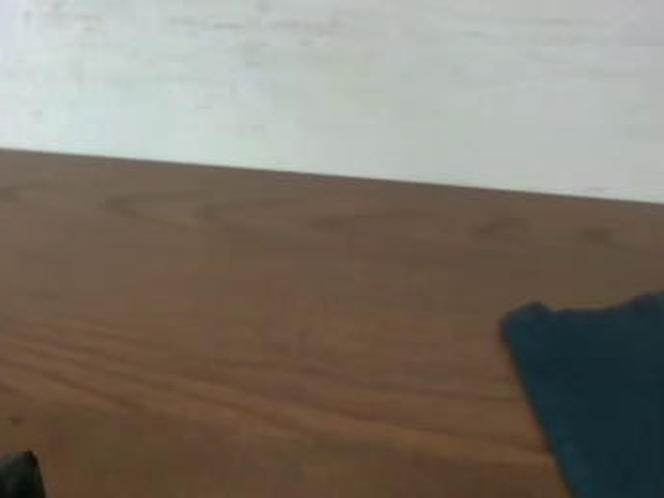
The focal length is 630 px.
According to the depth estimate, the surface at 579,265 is 470mm from the camera.
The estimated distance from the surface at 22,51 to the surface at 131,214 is 228mm.
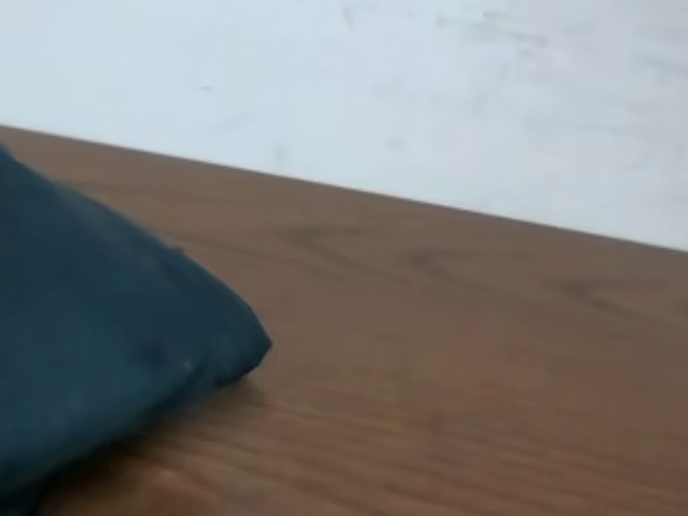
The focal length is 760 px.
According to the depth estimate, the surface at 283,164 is 607mm from the camera.
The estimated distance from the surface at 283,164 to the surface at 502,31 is 192mm.
